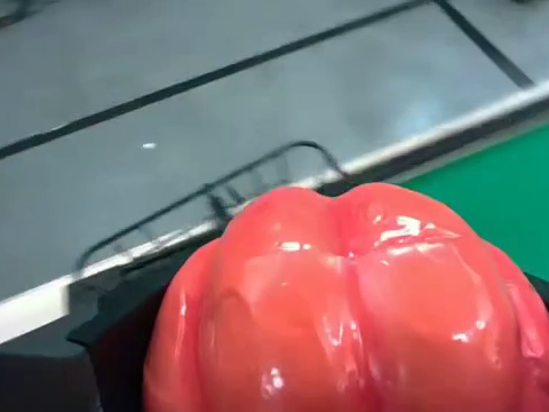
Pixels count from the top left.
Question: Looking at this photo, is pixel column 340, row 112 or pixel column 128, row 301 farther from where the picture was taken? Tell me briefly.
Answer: The farther one is pixel column 340, row 112.

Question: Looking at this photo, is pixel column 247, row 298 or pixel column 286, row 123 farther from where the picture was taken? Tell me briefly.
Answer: The farther one is pixel column 286, row 123.

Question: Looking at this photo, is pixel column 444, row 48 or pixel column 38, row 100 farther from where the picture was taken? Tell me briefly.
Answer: The farther one is pixel column 38, row 100.

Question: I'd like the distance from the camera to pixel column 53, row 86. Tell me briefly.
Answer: It's 202 centimeters away.

